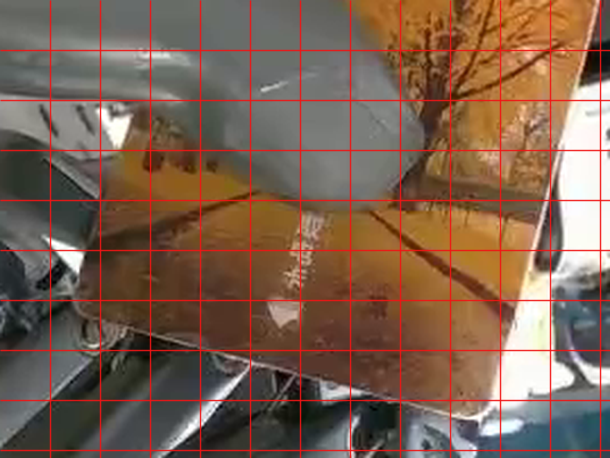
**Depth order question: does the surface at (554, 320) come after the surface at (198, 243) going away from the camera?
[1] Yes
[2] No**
[1]

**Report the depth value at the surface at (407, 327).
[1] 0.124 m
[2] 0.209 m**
[1]

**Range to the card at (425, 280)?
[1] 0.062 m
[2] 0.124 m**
[2]

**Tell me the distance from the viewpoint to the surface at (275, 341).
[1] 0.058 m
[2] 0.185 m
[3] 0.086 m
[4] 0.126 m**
[4]

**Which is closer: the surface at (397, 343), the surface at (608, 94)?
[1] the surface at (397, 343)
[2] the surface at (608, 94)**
[1]

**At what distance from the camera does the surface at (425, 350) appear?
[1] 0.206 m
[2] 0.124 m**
[2]

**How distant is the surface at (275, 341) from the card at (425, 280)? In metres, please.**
0.021 m

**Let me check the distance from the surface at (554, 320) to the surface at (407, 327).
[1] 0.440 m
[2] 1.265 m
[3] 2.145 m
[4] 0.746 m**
[3]

